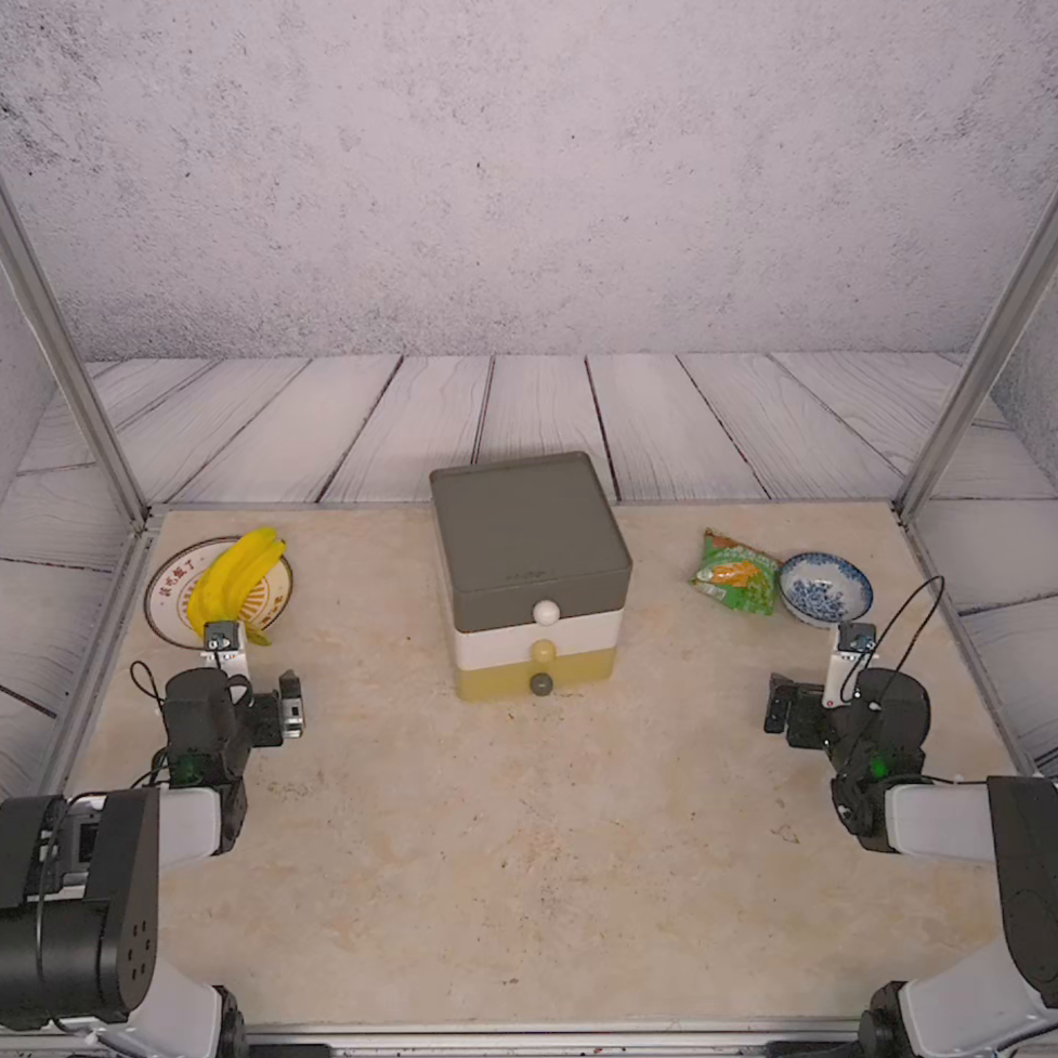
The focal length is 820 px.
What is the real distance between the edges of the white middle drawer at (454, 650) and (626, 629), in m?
0.201
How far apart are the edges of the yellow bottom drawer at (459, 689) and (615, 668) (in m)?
0.195
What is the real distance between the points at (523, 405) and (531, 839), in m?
0.577
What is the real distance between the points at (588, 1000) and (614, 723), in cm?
31.4
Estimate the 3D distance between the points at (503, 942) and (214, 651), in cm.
41.6
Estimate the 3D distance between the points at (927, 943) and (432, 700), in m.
0.590
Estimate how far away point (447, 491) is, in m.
0.965
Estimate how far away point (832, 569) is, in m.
1.098
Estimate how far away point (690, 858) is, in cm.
89.4
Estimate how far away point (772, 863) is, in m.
0.895
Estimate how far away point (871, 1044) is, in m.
0.671
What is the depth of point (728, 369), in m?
1.098
